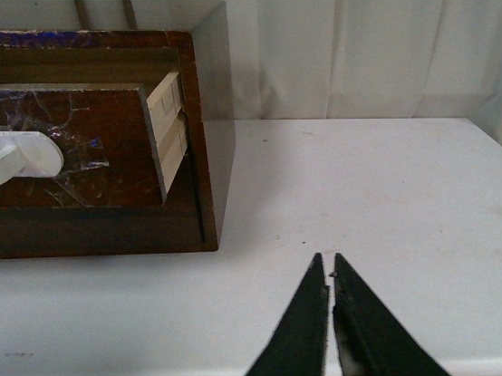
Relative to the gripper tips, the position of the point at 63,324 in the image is lower.
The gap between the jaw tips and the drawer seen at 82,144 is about 17 cm.
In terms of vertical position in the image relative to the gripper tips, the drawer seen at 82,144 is further up.
